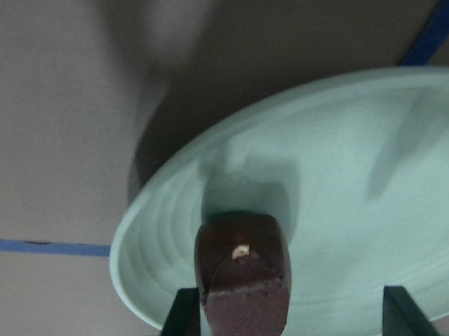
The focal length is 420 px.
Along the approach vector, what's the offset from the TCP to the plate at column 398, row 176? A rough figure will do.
2 centimetres
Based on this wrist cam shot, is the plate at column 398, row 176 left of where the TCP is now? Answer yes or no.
no
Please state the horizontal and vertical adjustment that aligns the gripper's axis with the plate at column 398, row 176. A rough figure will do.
right: 5 centimetres; up: 5 centimetres
